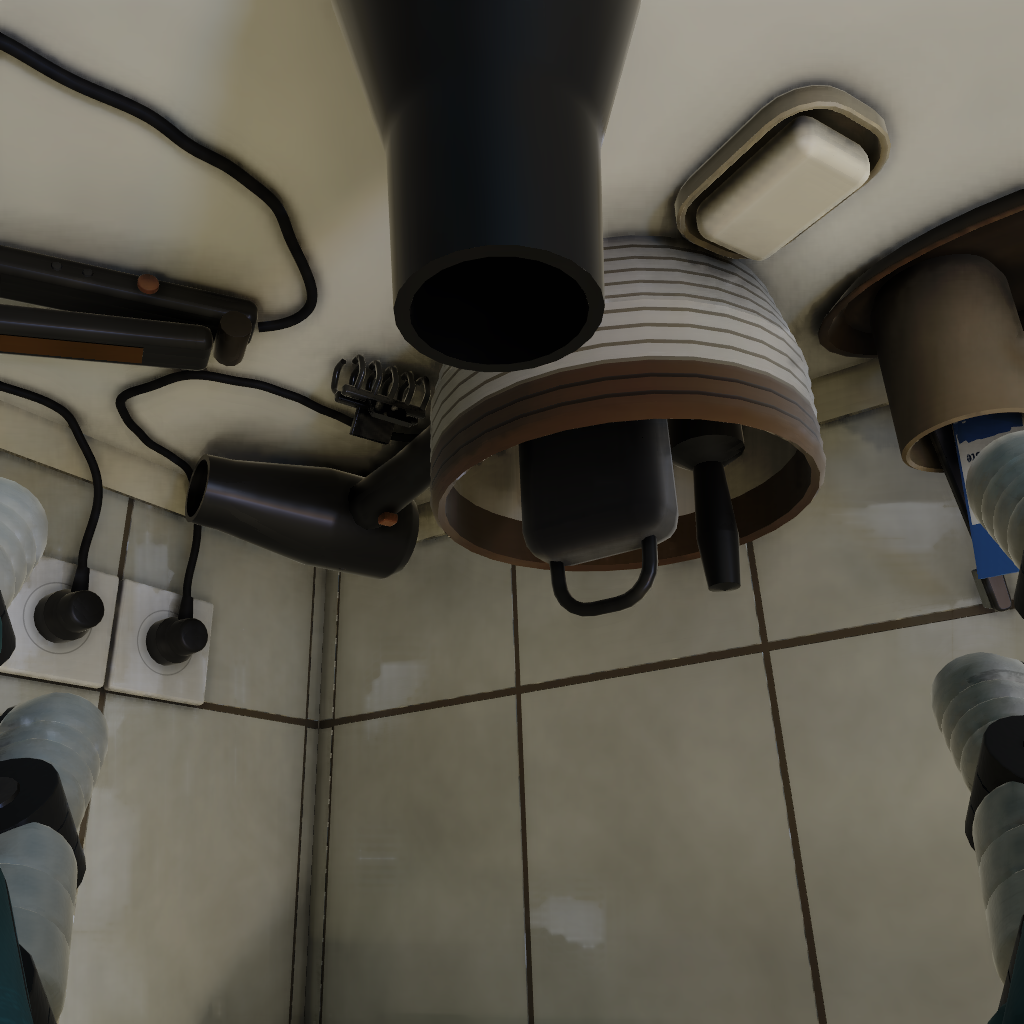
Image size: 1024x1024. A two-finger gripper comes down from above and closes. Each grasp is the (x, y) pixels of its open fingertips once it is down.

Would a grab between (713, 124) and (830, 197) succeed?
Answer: Yes

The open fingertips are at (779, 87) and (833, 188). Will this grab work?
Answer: Yes

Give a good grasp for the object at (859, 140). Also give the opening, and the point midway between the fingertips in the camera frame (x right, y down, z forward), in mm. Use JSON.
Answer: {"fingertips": [[760, 92], [897, 159]], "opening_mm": 87, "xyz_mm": [146, -175, 402]}

